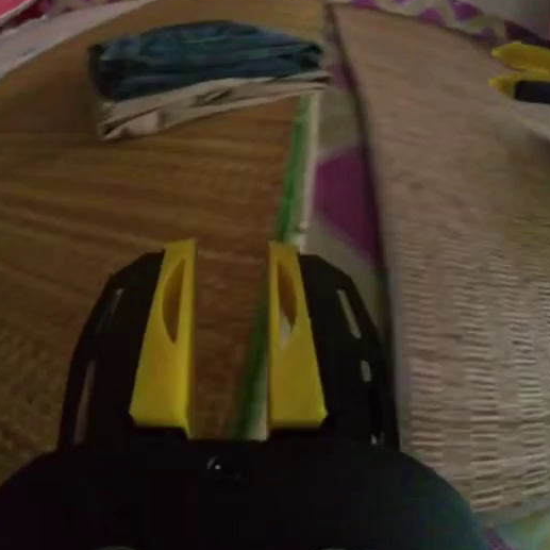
Prompt: What is the distance between the spot at pixel (147, 211) and the spot at pixel (236, 223), measured point to point? Measure in millimetres. Leave out the unit.
Response: 97

Prompt: Distance of the spot at pixel (472, 273) relative to the spot at pixel (496, 281)? Measure in millimetres. Leave out the unit.
Response: 33

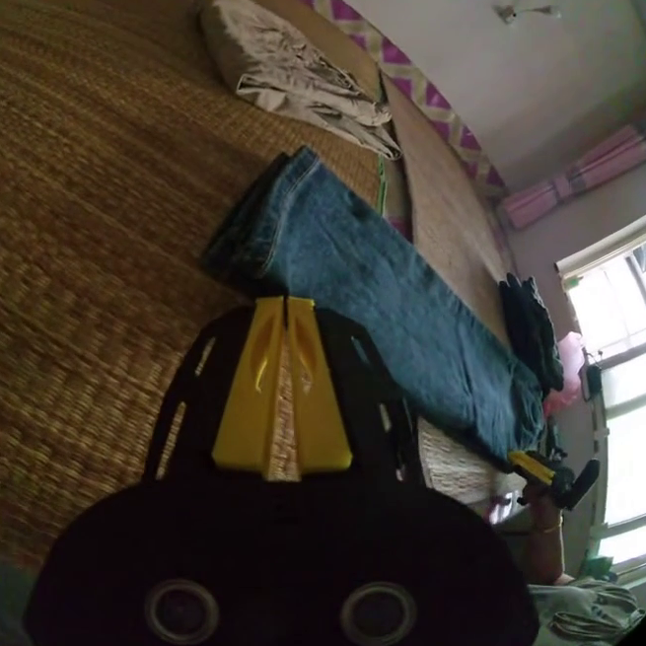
Prompt: What is the distance between the spot at pixel (414, 129) and the spot at pixel (63, 222), measured point to point? Measure in millimetres. Leave out the unit.
Response: 1253

Prompt: Distance of the spot at pixel (399, 135) relative to the spot at pixel (178, 523)? Measure in millimetres. Leave out the unit.
Response: 958

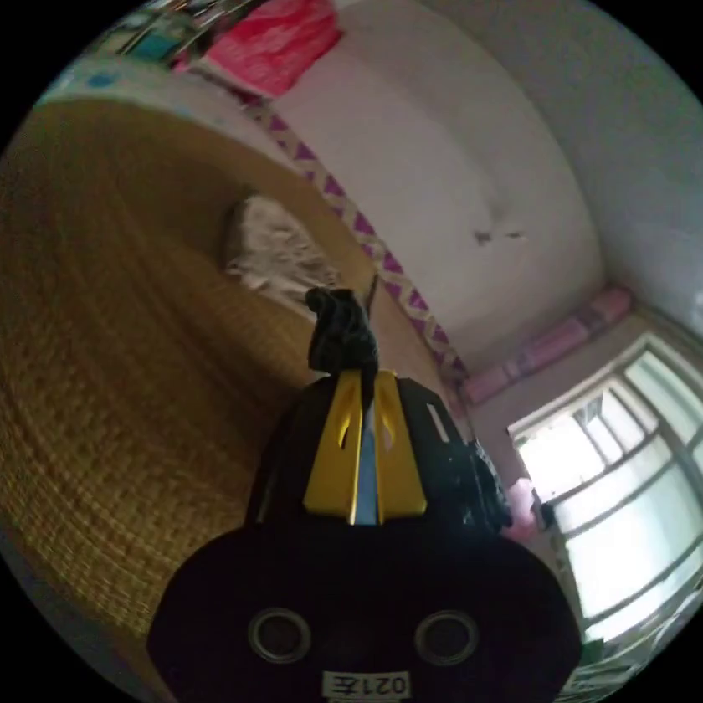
Prompt: What is the distance between the spot at pixel (387, 193) and the spot at pixel (475, 397), measured point to point? Measure in millimetres. Leave out the unit.
Response: 2022

Prompt: Distance of the spot at pixel (219, 473) relative to the spot at pixel (426, 301)? Measure in millimetres. Leave out the unit.
Response: 2109

